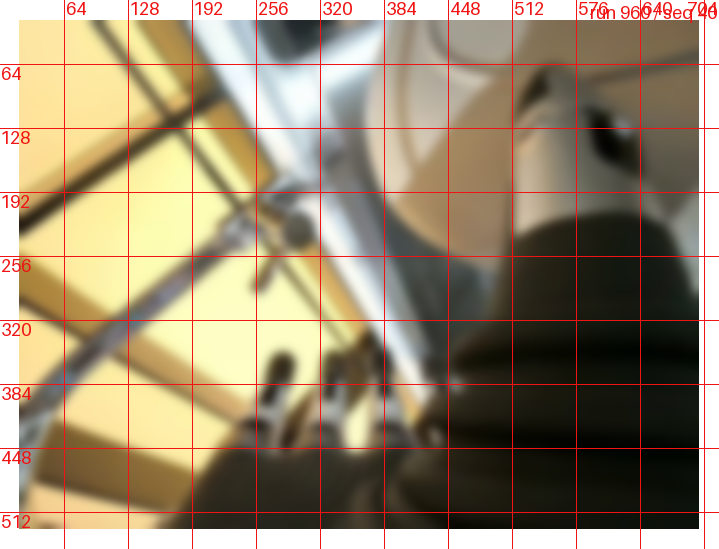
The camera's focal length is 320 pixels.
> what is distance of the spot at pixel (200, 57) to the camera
12.6 inches
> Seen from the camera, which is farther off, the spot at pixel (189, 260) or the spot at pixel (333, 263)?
the spot at pixel (333, 263)
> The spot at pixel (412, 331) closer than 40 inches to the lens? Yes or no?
yes
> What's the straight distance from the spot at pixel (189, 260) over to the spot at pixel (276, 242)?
3.8 inches
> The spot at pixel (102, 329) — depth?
12.8 inches
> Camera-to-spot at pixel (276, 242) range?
13.8 inches
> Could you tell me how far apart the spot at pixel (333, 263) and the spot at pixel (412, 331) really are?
9.4 inches
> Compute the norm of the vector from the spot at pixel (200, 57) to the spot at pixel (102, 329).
11.3 inches
